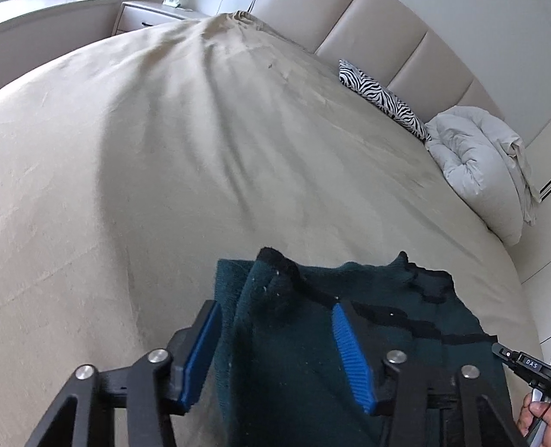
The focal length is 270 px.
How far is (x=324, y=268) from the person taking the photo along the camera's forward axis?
0.210 meters

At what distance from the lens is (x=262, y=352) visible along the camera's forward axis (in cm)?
13.2

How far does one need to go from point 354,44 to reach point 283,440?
151.1 cm

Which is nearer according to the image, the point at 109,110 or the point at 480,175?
the point at 109,110

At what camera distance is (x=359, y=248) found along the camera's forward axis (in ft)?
0.908

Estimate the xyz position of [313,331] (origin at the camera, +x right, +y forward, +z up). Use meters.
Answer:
(0.025, 0.158, -0.069)

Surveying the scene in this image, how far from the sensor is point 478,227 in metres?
0.773

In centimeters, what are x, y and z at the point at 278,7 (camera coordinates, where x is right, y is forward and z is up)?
(1.3, 106.0, 115.6)

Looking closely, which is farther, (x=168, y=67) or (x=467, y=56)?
(x=467, y=56)

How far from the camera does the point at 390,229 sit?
13.91 inches

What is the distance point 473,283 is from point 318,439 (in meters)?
0.522

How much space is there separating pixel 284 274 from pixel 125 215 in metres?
0.111

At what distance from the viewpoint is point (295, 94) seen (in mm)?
515

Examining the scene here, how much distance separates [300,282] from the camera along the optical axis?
0.578 feet

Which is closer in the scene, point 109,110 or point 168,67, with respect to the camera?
point 109,110

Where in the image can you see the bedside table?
(155, 13)

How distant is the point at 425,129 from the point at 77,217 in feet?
4.746

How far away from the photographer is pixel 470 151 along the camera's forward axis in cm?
86.1
